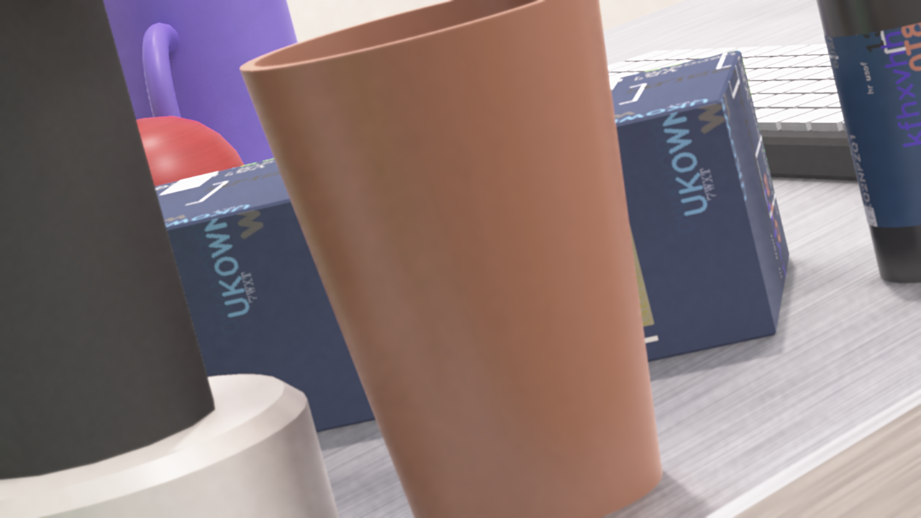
The distance from the camera to the point at (511, 344) is 538 mm.
A straight line from the point at (511, 344) to the point at (90, 391) would be 89 mm long.
In camera coordinates, the point at (220, 169) has a depth of 953 mm.
The distance from the point at (113, 16) to the point at (815, 513) is 550 mm.
The point at (220, 169) and the point at (611, 324) sit about 423 mm from each other.
The point at (611, 324) has a depth from the camera of 549 mm.
The point at (113, 16) has a depth from the camera of 1042 mm.
Measured from the camera, the point at (504, 255) is 533 mm away.
